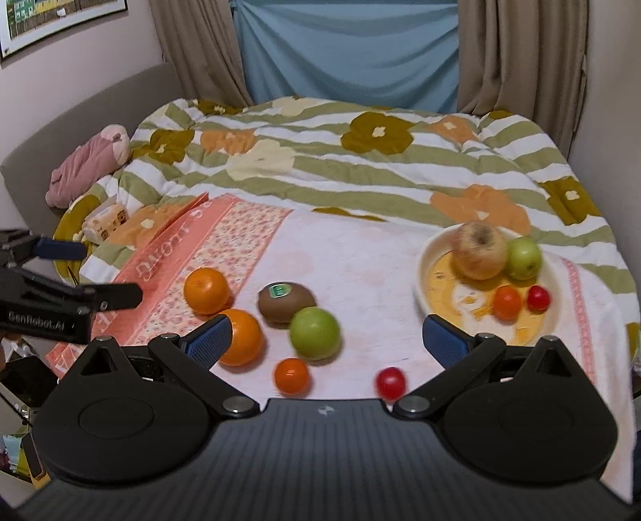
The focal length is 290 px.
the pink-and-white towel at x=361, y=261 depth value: 39.3 centimetres
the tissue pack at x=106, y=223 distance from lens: 73.1 centimetres
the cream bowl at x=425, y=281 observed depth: 34.1 centimetres
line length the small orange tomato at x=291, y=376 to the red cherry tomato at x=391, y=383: 9.2 centimetres
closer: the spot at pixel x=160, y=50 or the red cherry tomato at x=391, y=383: the red cherry tomato at x=391, y=383
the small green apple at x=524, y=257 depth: 30.6 centimetres
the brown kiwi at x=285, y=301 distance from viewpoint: 31.4 centimetres
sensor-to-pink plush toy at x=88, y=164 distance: 81.2 centimetres
